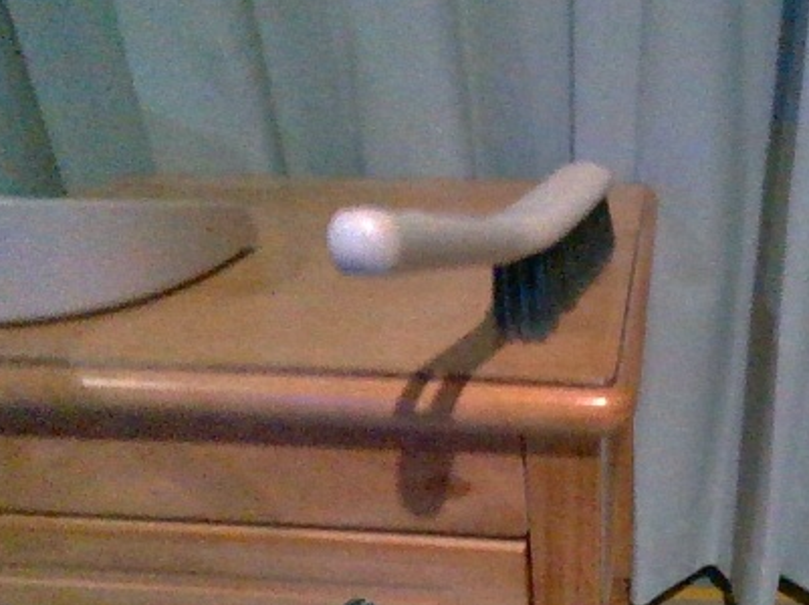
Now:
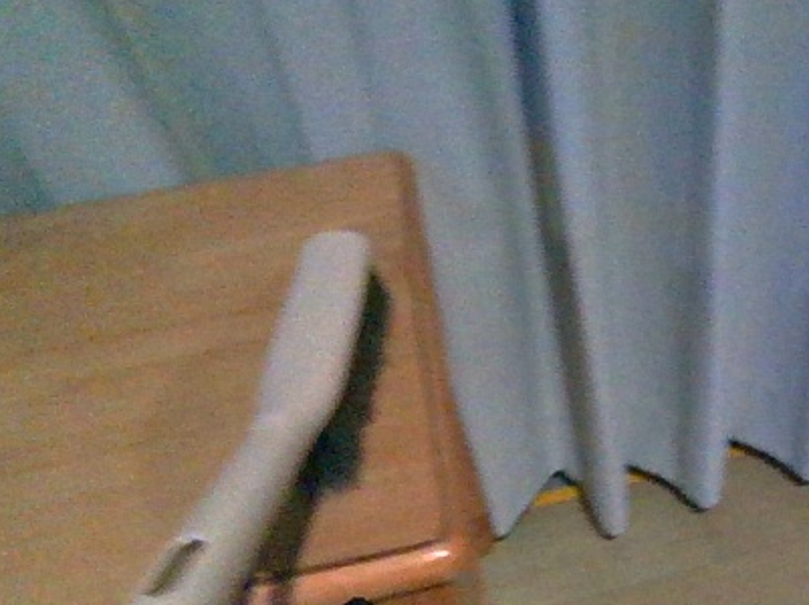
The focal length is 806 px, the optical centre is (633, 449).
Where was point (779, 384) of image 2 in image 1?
out of view
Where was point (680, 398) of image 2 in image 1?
out of view
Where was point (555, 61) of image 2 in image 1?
[804, 146]
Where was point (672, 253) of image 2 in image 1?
out of view
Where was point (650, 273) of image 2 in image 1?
out of view
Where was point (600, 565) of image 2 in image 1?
out of view
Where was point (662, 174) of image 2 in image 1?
out of view
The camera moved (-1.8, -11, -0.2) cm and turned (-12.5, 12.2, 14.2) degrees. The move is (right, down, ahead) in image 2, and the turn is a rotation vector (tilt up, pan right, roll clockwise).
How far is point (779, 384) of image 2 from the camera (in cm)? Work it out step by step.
In image 1: out of view, so can't triangulate
Depth by eye ≈ 102.2 cm
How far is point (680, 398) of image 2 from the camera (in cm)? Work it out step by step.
In image 1: out of view, so can't triangulate
Depth by eye ≈ 97.5 cm
